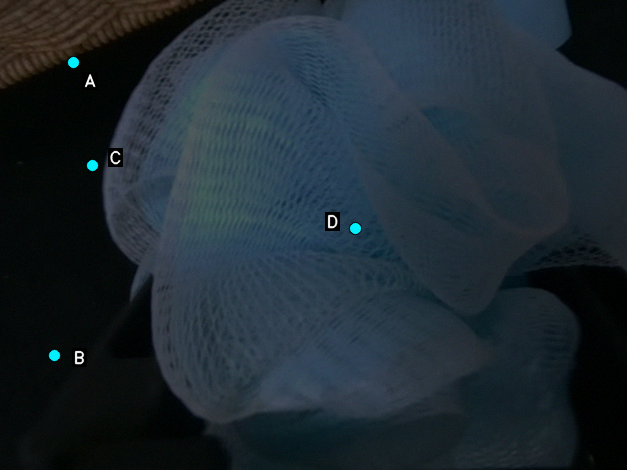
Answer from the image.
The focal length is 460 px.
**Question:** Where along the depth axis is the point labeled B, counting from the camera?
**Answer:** About 17.8cm from the camera.

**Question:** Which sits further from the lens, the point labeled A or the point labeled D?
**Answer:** The point labeled A, I'd say.

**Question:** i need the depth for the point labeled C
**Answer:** Depth: 15.7cm.

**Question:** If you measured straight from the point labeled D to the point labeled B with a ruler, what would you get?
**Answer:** I'd say 15.5cm.

